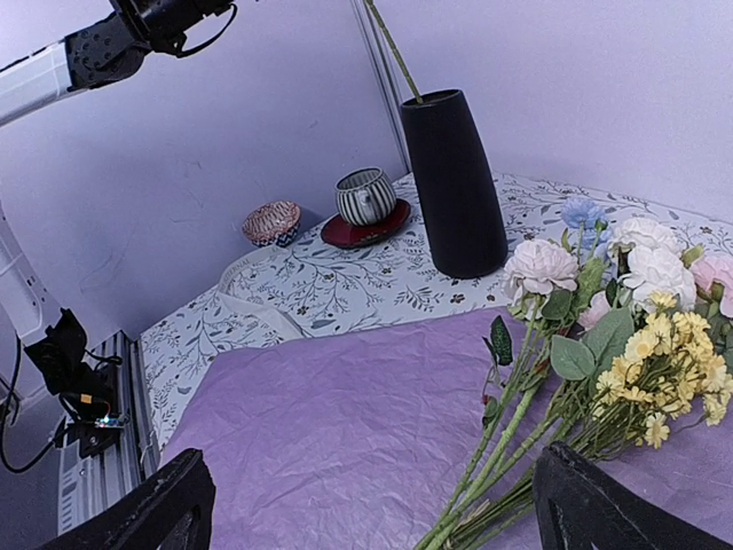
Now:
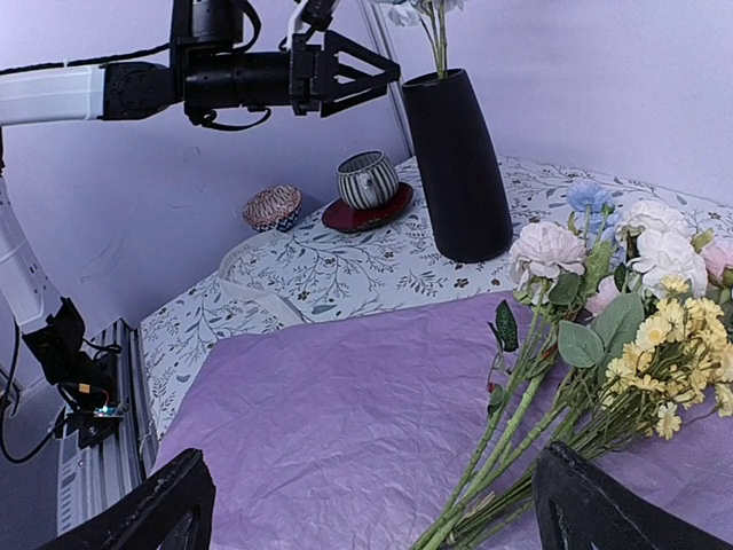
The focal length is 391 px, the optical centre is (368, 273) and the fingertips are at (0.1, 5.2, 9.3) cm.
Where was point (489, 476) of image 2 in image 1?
[484, 485]
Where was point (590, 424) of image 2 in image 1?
[581, 434]
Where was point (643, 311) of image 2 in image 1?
[633, 325]
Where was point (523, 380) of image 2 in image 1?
[517, 393]
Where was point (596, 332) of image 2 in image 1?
[587, 346]
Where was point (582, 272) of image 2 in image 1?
[574, 288]
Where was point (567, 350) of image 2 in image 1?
[559, 363]
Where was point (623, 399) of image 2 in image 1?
[613, 410]
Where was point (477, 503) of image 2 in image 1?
[472, 511]
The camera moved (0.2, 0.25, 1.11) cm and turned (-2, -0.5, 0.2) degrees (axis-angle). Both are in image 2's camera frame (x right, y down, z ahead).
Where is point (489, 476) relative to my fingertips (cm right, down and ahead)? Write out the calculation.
Same point in image 1: (484, 485)
Lens distortion: too large to triangulate
Depth ~ 21.4 cm
Right of the camera ~ 7.6 cm
Down from the camera ~ 12.7 cm
From the fingertips = (right, down, depth) - fingertips = (7.6, 12.7, 21.4) - (0.1, 5.2, 9.3) = (7.5, 7.5, 12.1) cm
Between the fingers? no
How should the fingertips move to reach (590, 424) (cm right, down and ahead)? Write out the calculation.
Same point in image 1: (581, 434)
Lens distortion: too large to triangulate
Depth ~ 19.8 cm
Right of the camera ~ 13.5 cm
Down from the camera ~ 9.2 cm
From the fingertips = (right, down, depth) - fingertips = (13.5, 9.2, 19.8) - (0.1, 5.2, 9.3) = (13.4, 4.0, 10.5) cm
Between the fingers? no
